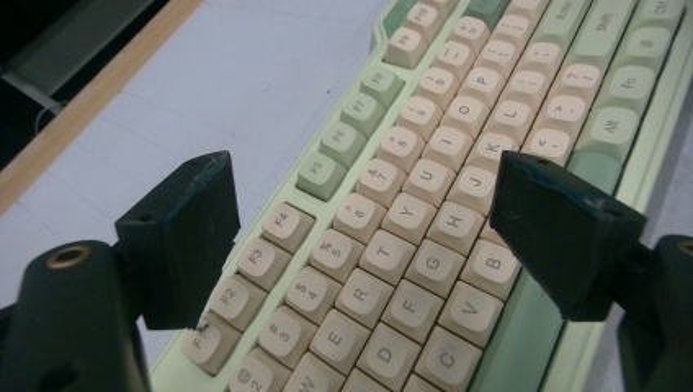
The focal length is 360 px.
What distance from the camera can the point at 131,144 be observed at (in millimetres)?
275

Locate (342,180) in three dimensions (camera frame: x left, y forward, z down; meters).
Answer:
(0.002, 0.165, -0.008)

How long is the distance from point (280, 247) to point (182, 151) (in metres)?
0.144

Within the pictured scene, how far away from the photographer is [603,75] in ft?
0.513

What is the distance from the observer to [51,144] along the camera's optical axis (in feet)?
1.104

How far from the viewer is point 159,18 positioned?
1.264 feet

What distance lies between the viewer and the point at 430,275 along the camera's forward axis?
0.434 feet

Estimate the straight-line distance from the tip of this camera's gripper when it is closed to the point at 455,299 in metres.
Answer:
0.057

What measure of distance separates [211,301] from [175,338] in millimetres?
27

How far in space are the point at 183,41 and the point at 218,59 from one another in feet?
0.191

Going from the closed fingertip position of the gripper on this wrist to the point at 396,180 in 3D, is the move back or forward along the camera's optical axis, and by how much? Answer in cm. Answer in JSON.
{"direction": "forward", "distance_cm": 4.6}

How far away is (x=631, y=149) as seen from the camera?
0.143 meters

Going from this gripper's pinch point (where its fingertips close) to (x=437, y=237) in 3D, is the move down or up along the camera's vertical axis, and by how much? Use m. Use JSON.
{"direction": "down", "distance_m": 0.021}

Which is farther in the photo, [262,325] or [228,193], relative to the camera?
[262,325]

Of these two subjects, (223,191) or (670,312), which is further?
(223,191)

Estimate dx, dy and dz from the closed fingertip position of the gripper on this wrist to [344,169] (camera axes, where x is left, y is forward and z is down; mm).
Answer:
(6, 58, -8)

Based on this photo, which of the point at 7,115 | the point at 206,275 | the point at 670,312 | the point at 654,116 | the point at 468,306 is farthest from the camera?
the point at 7,115

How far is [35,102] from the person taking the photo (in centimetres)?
126.1

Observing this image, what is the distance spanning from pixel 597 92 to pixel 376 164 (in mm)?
102

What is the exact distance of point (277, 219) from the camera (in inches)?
6.08

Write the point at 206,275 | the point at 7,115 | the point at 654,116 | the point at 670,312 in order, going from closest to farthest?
the point at 670,312 < the point at 206,275 < the point at 654,116 < the point at 7,115

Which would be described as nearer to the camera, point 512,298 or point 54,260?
point 54,260

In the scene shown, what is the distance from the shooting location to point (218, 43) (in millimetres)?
308

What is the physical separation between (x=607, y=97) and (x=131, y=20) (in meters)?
1.729

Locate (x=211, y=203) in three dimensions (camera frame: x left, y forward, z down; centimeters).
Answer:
(3.4, 8.9, 0.2)

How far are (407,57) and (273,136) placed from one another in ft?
0.328

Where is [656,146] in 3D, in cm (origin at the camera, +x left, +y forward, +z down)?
(-12.4, 14.1, -2.0)
